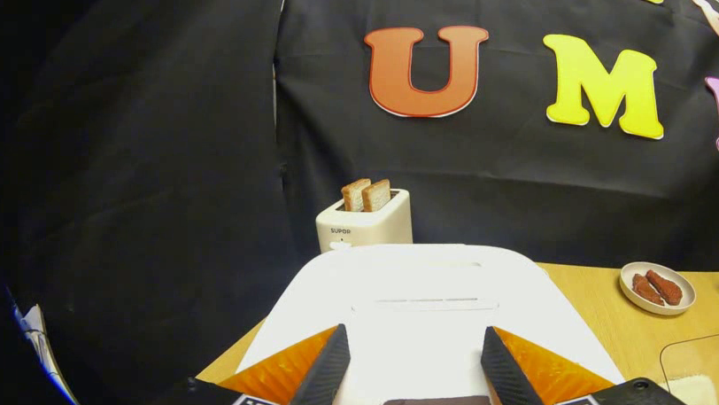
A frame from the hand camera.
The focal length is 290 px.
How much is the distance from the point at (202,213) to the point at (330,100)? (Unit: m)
0.437 meters.
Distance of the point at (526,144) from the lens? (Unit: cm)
53.5 centimeters.
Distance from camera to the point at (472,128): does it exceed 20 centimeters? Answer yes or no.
Yes.
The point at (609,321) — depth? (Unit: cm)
29.8 centimeters.
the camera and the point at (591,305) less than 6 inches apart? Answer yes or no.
No.
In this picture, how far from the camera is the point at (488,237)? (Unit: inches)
24.1 inches.
